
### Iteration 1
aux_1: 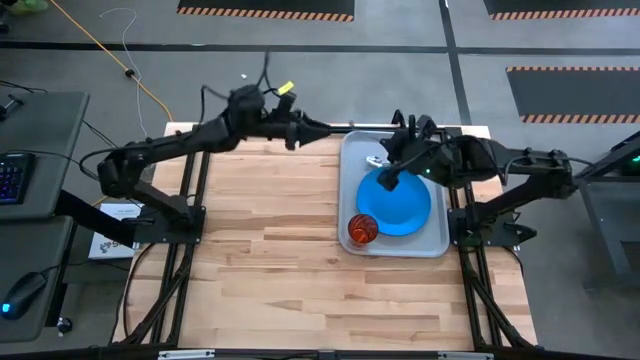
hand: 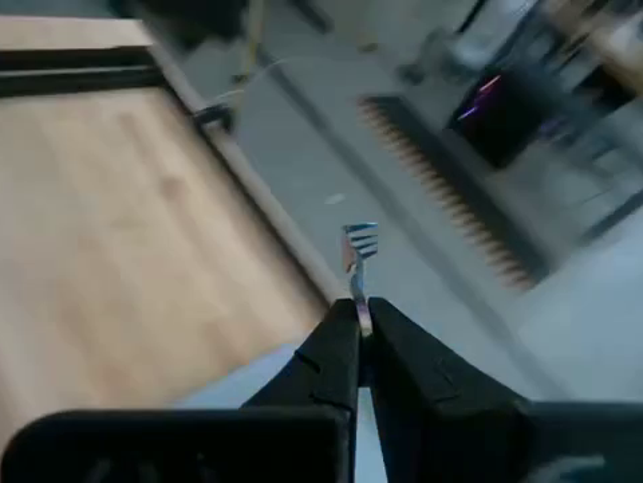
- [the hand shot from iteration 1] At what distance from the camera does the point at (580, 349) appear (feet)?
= 7
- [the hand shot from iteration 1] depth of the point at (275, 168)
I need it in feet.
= 7

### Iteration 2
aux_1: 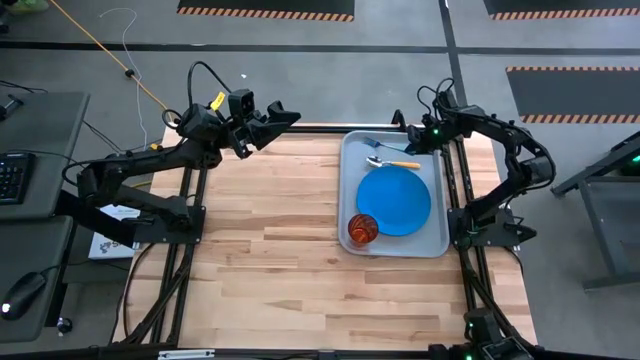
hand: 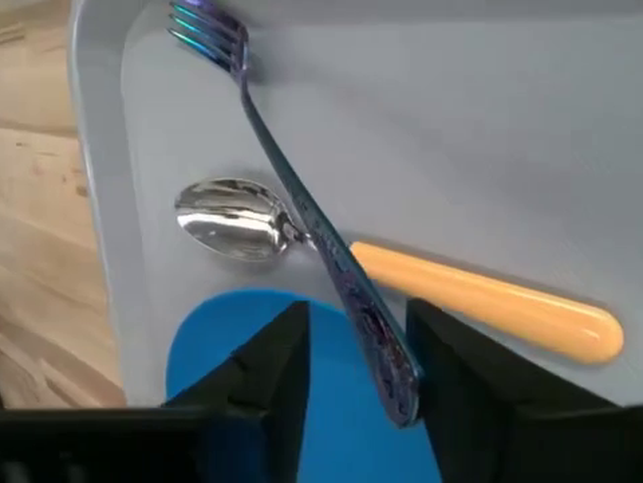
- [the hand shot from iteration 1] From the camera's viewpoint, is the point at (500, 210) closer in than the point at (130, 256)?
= No
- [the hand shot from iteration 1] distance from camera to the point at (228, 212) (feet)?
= 2
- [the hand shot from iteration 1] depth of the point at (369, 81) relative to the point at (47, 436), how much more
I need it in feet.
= 9
